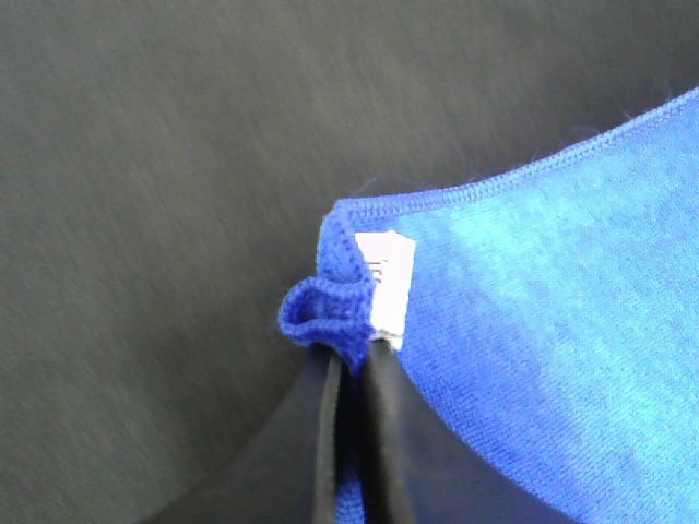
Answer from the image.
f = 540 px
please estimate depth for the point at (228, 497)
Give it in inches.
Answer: 2.5 inches
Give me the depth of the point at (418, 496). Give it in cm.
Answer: 6.4 centimeters
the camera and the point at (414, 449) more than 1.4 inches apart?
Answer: yes
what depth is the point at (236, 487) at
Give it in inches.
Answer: 2.6 inches
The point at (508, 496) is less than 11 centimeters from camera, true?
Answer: yes
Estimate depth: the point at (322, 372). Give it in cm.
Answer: 9.9 centimeters
